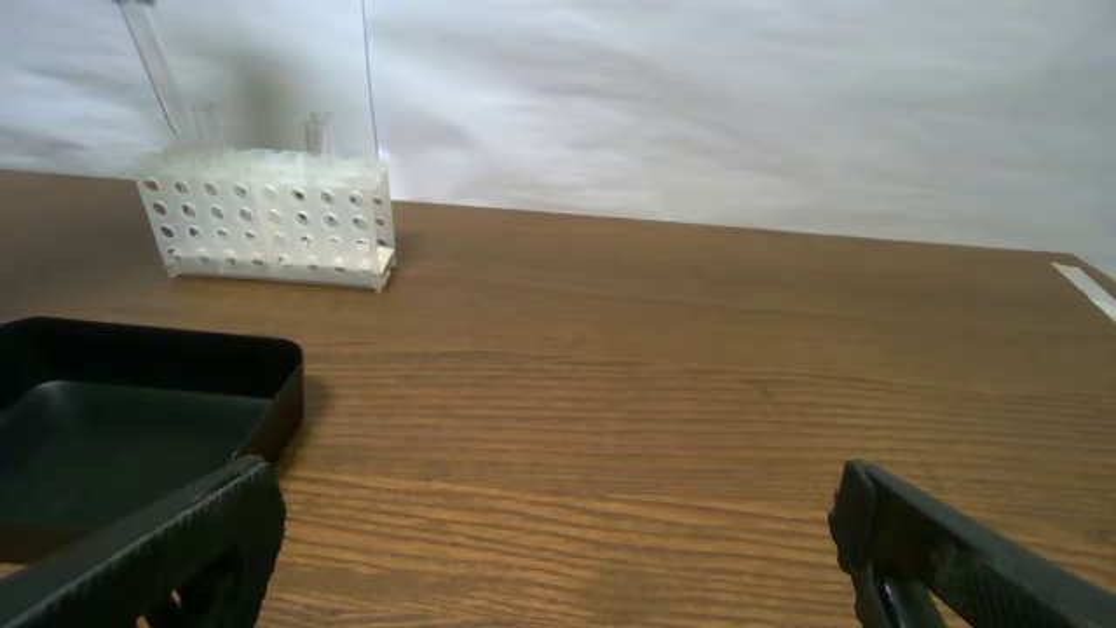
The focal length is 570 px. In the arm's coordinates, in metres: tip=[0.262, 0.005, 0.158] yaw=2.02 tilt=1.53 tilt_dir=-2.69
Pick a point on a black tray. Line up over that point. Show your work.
Black tray: pixel (136, 403)
Where the gripper would land: below the picture
Gap right in the picture ≈ -0.247 m
Gap up in the picture ≈ 0.191 m
Picture right, in the arm's axes = (cos(yaw), sin(yaw)) = (cos(2.02), sin(2.02)) = (-0.434, 0.901)
Picture up, in the arm's axes = (-sin(yaw), cos(yaw)) = (-0.901, -0.434)
Move = gap right × picture right + gap up × picture up = -0.247 × (-0.434, 0.901) + 0.191 × (-0.901, -0.434) = (-0.065, -0.305) m
New position = tip + move = (0.262, 0.005) + (-0.065, -0.305) = (0.197, -0.300) m
Distance to move = √((-0.065)² + (-0.305)²) = 0.312 m
Lined up before the move (within 0.02 m)? 0.312 ≥ 0.02, so no
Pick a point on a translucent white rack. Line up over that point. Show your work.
Translucent white rack: pixel (262, 215)
Where the gripper would land: below the picture
Gap right in the picture ≈ -0.231 m
Gap up in the picture ≈ 0.346 m
Picture right, in the arm's axes = (cos(yaw), sin(yaw)) = (cos(2.02), sin(2.02)) = (-0.434, 0.901)
Picture up, in the arm's axes = (-sin(yaw), cos(yaw)) = (-0.901, -0.434)
Move = gap right × picture right + gap up × picture up = -0.231 × (-0.434, 0.901) + 0.346 × (-0.901, -0.434) = (-0.211, -0.358) m
New position = tip + move = (0.262, 0.005) + (-0.211, -0.358) = (0.051, -0.353) m
Distance to move = √((-0.211)² + (-0.358)²) = 0.416 m
Lined up before the move (within 0.02 m)? 0.416 ≥ 0.02, so no
